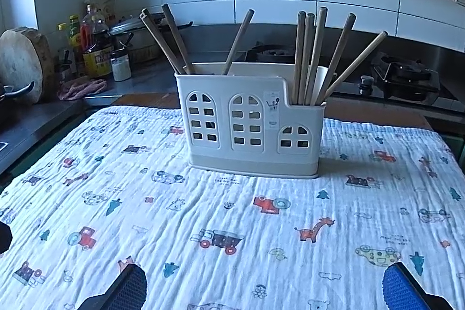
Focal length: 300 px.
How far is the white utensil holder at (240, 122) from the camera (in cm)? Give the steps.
Physical span: about 18.5 cm
Opposite edges: (183, 117), (322, 122)
Span in pixels = sqrt((322 - 183)^2 + (122 - 117)^2) = 139 px
Distance from the camera = focal length * physical span / span in pixels = 300 * 18.5 / 139 = 39.9 cm
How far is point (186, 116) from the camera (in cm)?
38.5
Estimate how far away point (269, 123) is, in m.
0.364
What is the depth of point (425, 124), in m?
0.570
